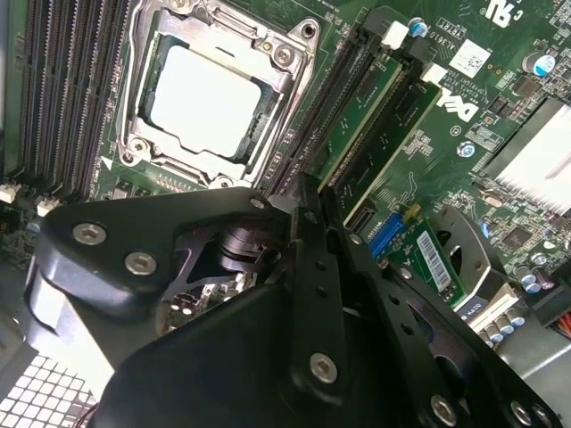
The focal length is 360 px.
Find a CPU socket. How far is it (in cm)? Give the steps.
Position in the image: (220, 79)
Opposite edges: (130, 77), (295, 110)
Size in pixels = sqrt((295 - 130)^2 + (110 - 77)^2) = 168 px
Physical size: about 7.6 cm
Distance = focal length * physical size / size in pixels = 360 * 7.6 / 168 = 16.3 cm
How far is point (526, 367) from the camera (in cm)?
21.9
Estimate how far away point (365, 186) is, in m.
0.152
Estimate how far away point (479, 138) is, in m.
0.168
